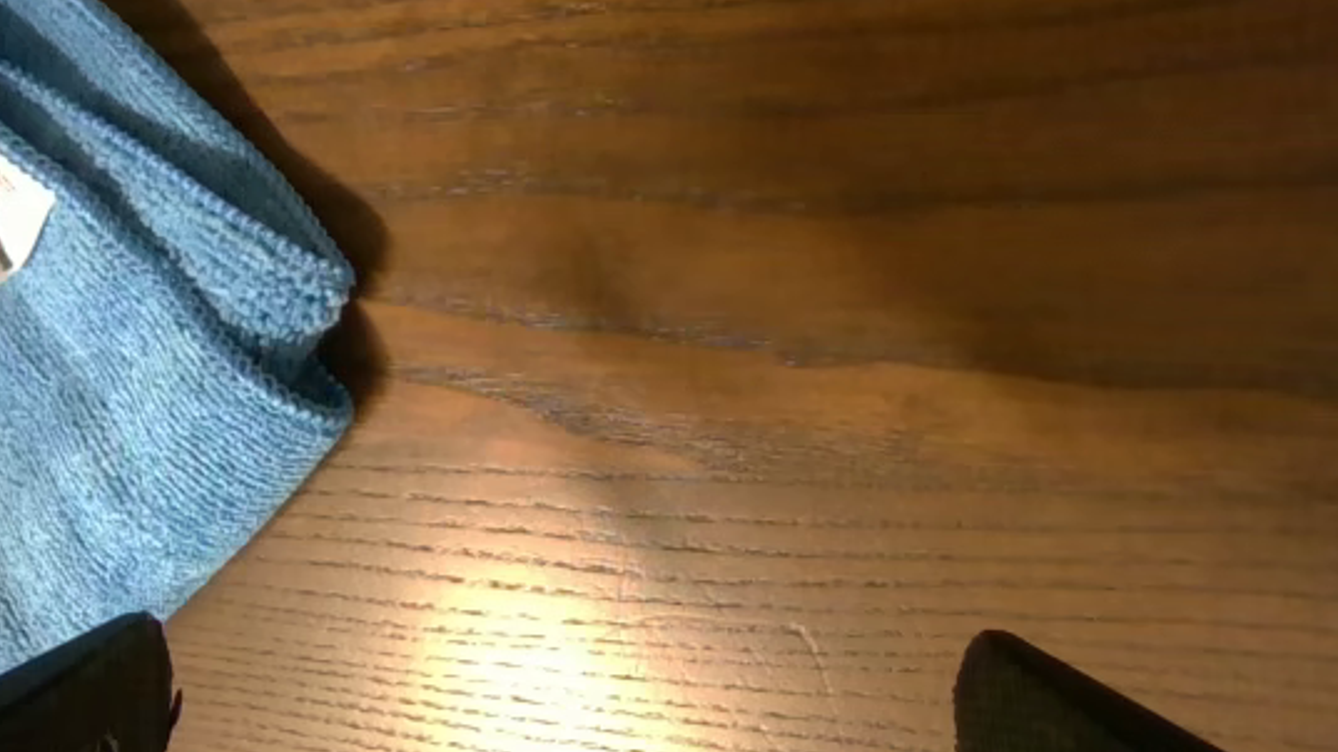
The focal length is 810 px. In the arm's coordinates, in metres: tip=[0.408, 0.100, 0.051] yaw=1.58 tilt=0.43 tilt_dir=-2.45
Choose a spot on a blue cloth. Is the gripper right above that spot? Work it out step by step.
Blue cloth: pixel (48, 434)
Spot straight below the gripper: (650, 546)
Error right in the picture ~ -0.125 m
Error up in the picture ~ 0.018 m
Picture right, in the arm's axes = (cos(yaw), sin(yaw)) = (cos(1.58), sin(1.58)) = (-0.009, 1.000)
Picture up, in the arm's axes = (-sin(yaw), cos(yaw)) = (-1.000, -0.009)
Move = error right * picture right + error up * picture up = -0.125 * (-0.009, 1.000) + 0.018 * (-1.000, -0.009) = (-0.017, -0.125) m
Goal = tip + move = (0.408, 0.100) + (-0.017, -0.125) = (0.391, -0.025) m
Distance to move = sqrt((-0.017)**2 + (-0.125)**2) = 0.126 m
Lined up (within 0.02 m)? 0.126 >= 0.02, so no
